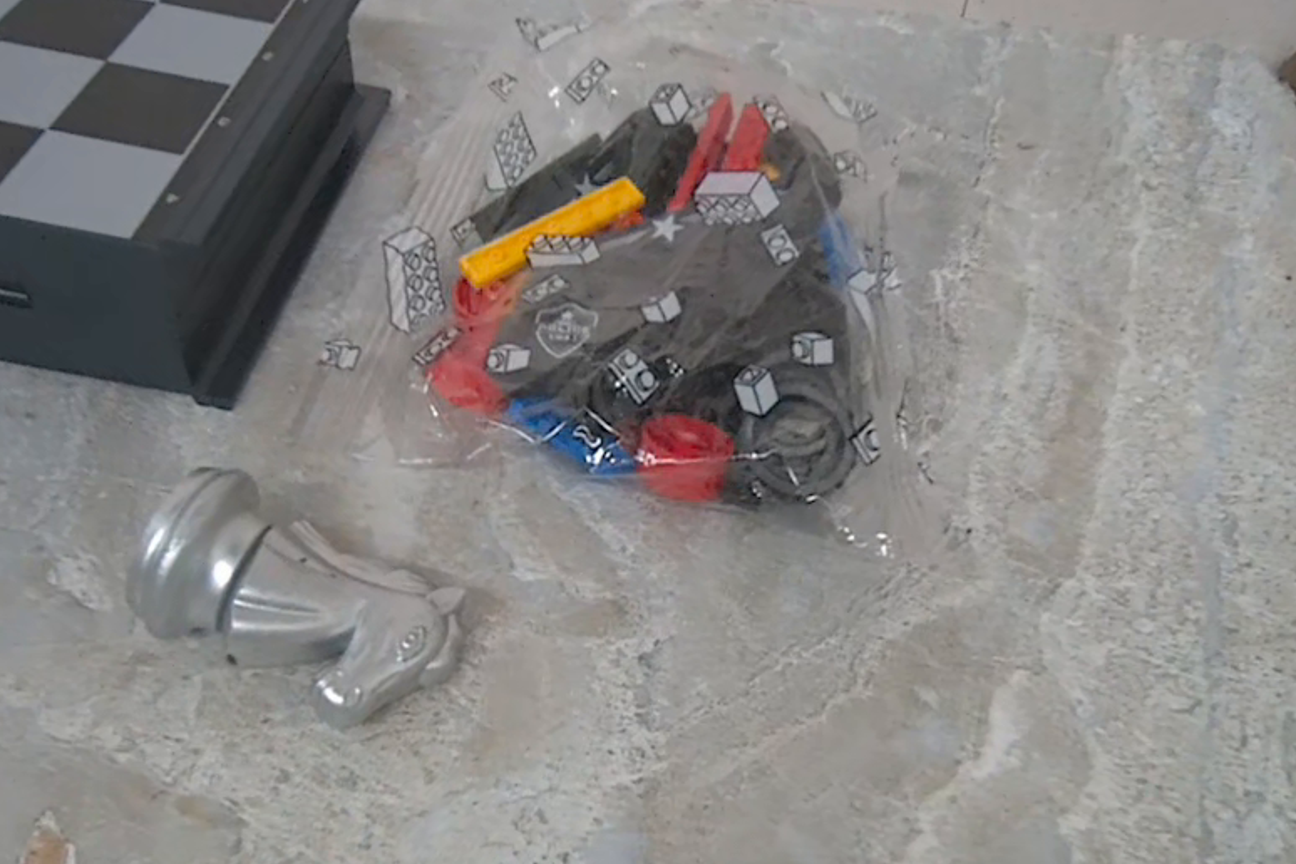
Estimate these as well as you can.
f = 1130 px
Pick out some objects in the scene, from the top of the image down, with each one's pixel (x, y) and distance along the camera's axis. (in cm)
- clear plastic parts bag: [663, 272], 24.2 cm
- silver chess knight: [210, 560], 18.6 cm

